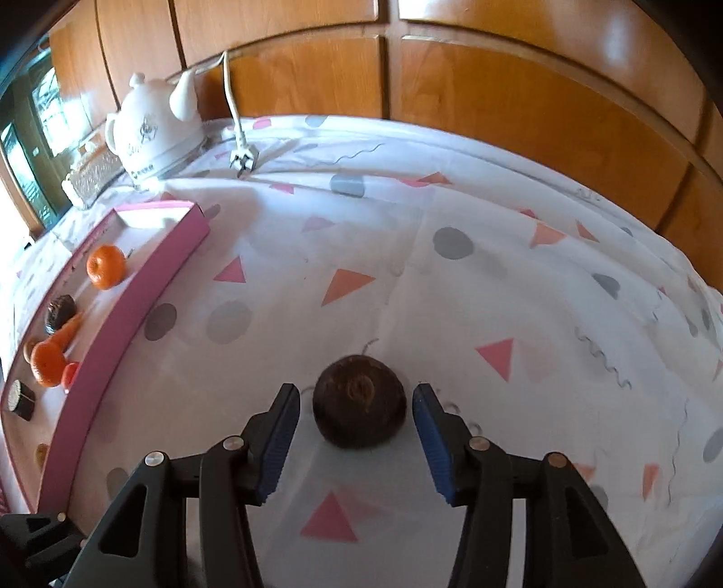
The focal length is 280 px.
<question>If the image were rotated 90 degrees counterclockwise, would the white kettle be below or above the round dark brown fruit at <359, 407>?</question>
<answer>Below.</answer>
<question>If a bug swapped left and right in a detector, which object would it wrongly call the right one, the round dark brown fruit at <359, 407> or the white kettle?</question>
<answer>The white kettle.</answer>
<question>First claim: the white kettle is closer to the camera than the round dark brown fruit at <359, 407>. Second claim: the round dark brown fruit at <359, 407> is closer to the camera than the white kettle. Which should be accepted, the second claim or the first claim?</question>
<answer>The second claim.</answer>
